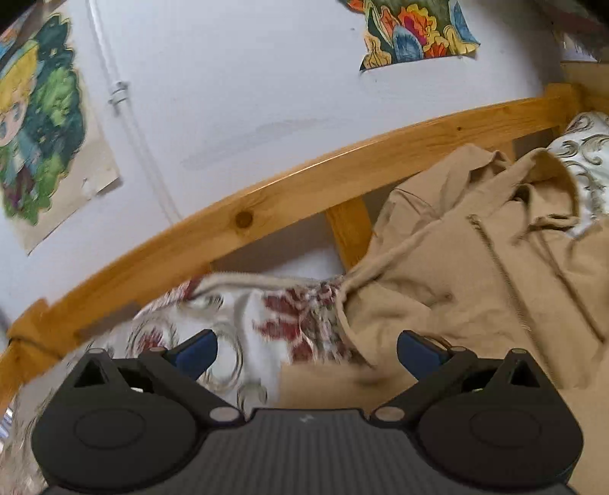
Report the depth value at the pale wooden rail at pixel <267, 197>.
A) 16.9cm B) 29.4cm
B
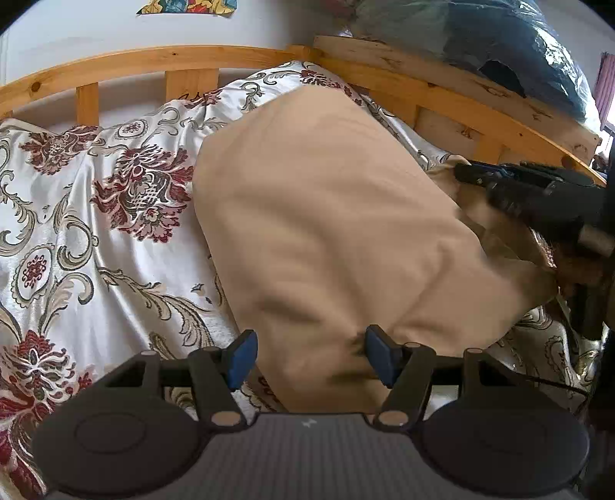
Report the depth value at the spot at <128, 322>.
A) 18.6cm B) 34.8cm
A
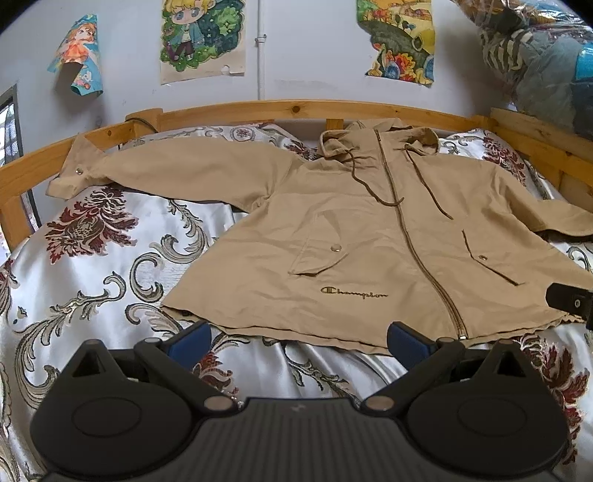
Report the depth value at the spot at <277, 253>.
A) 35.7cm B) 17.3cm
A
